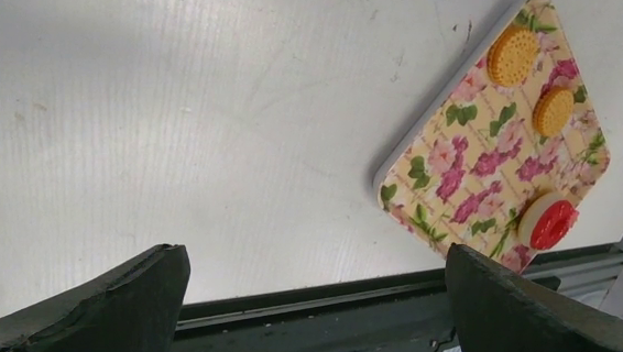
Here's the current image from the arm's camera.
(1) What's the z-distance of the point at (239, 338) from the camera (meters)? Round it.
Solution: The point at (239, 338) sits about 0.40 meters away.
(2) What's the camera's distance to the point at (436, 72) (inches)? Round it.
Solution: About 15 inches from the camera.
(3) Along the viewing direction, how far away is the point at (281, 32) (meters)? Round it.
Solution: Around 0.30 meters.
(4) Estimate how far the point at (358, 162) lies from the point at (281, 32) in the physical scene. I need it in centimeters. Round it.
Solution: Somewhere around 12 centimeters.
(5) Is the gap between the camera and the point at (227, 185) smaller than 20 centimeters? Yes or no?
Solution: no
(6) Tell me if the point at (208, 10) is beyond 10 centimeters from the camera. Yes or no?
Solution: yes
